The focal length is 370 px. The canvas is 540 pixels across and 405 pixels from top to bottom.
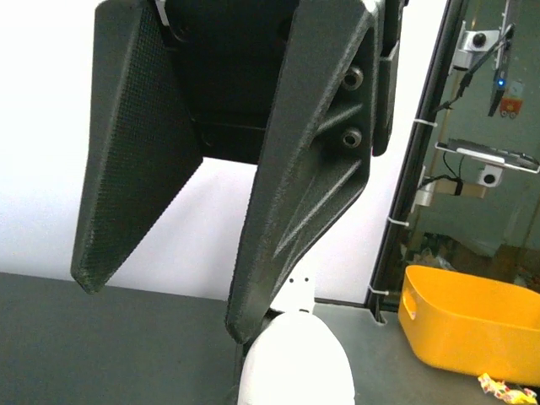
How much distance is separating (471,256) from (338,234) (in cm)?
246.8

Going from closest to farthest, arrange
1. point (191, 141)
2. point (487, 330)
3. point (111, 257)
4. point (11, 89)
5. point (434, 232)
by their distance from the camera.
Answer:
point (111, 257) → point (191, 141) → point (487, 330) → point (11, 89) → point (434, 232)

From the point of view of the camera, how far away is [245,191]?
702 millimetres

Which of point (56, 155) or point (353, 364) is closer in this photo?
point (353, 364)

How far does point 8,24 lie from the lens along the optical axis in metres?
0.620

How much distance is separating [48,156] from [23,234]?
0.520 feet

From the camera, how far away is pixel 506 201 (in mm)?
2614

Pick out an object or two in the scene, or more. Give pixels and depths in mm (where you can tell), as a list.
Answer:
- white charging case (296, 363)
- yellow bin (493, 325): 563 mm

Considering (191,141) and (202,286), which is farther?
(202,286)

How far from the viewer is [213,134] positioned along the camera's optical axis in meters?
0.153

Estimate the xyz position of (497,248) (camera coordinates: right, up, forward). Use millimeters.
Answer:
(1758, -355, 2717)

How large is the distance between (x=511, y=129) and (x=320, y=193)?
2.927m

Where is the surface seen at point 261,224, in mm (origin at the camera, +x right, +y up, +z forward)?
(-2, -6, 96)

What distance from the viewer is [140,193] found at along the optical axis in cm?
12.7

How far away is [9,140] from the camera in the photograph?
66.4 cm

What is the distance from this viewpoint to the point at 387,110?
0.454 ft

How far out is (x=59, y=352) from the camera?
0.516 m
